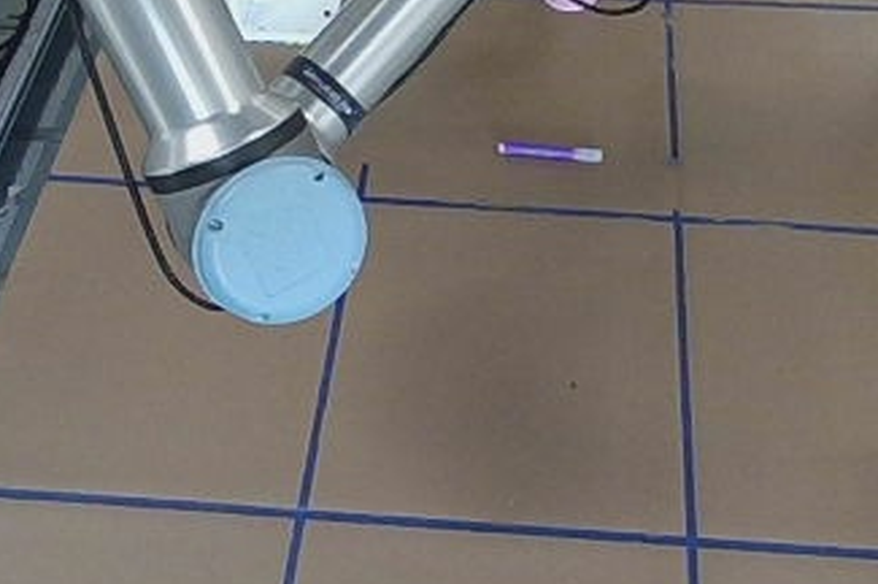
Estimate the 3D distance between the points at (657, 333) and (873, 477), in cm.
27.2
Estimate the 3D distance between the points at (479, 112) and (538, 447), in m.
0.48
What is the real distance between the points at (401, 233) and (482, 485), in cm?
33.7
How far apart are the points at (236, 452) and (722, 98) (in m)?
0.78
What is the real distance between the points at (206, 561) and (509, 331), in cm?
40.3
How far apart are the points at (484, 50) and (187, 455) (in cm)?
67.8
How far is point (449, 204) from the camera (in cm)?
124.8
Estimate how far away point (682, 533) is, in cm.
101.0
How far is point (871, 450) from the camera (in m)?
1.06
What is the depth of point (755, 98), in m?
1.36
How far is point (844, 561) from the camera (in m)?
1.00
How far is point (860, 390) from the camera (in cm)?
110.4
